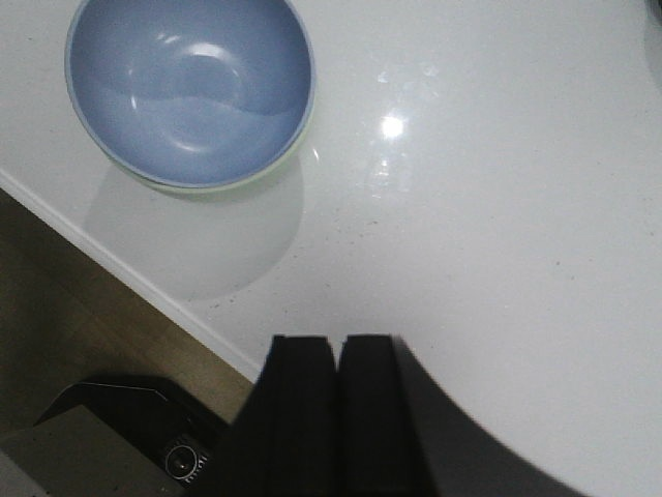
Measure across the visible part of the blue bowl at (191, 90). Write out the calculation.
True size ≈ 13.4 cm
Edge pixels: (69, 94), (312, 94)
Apparent size = 312 - 69 = 243 px
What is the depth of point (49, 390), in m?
0.985
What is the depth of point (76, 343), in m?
1.015
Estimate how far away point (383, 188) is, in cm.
34.4
